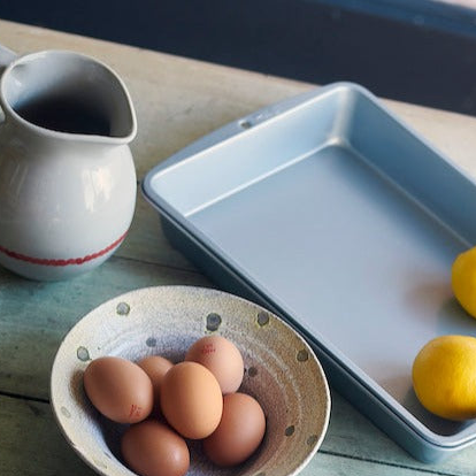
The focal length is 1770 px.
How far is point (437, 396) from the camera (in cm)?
137.7
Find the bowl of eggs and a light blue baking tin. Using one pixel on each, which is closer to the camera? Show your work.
Bowl of eggs: pixel (189, 394), depth: about 126.9 cm
Light blue baking tin: pixel (374, 255), depth: about 151.5 cm
Compare the depths: 126.9 < 151.5
Answer: bowl of eggs
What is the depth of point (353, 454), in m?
1.373
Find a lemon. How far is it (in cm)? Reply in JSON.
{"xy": [458, 377], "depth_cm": 136.8}
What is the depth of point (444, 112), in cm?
172.2
